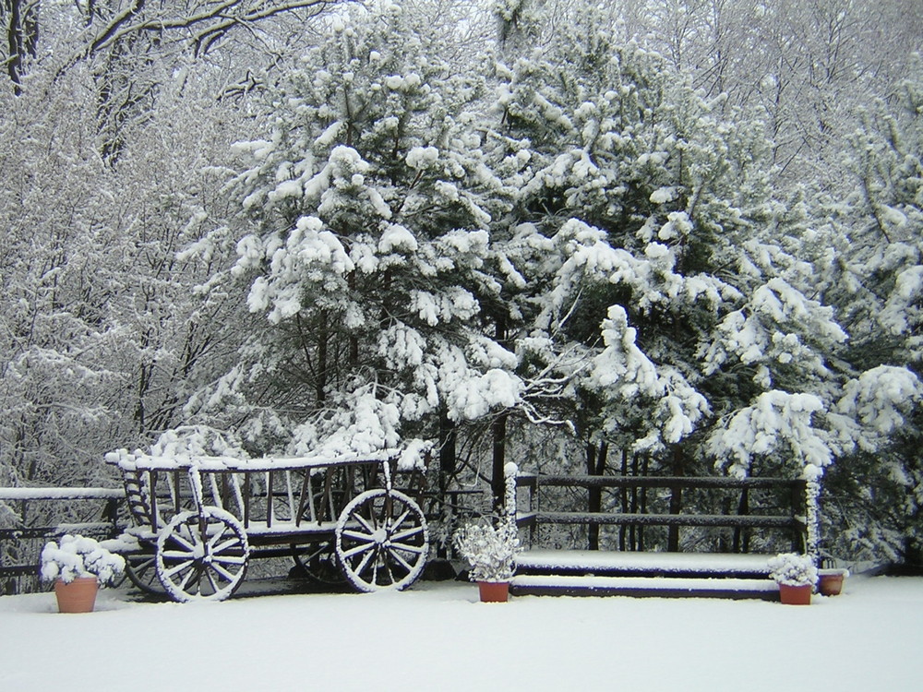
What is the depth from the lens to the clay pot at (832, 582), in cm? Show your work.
Opposite edges: (818, 576), (847, 576)
Actual size across the line of sight: about 31.6 cm
Apparent size = 847 - 818 = 29 px
Focal length: about 890 px
Distance = focal length * actual size / apparent size = 890 * 31.6 / 29 = 969.8 cm
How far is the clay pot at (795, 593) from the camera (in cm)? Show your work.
Opposite edges: (779, 594), (812, 595)
Actual size across the line of sight: about 32.9 cm
Apparent size = sqrt((812 - 779)^2 + (595 - 594)^2) = 33 px
Distance = focal length * actual size / apparent size = 890 * 32.9 / 33 = 887.3 cm
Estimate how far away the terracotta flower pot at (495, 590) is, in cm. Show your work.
Opposite edges: (478, 591), (509, 592)
Actual size across the line of sight: about 31.4 cm
Apparent size = sqrt((509 - 478)^2 + (592 - 591)^2) = 31 px
Distance = focal length * actual size / apparent size = 890 * 31.4 / 31 = 901.5 cm
